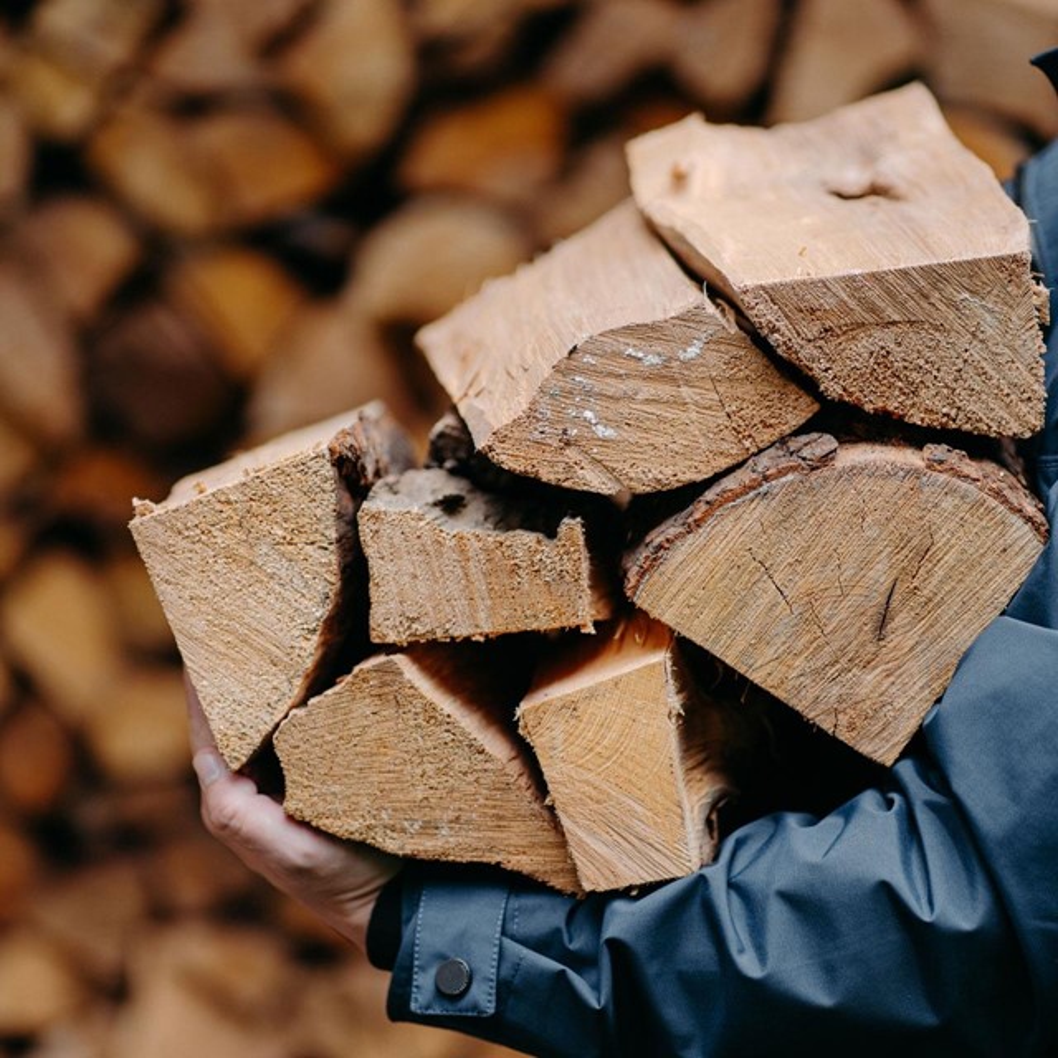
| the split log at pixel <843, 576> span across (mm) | 182 |
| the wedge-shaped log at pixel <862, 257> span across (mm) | 124 |
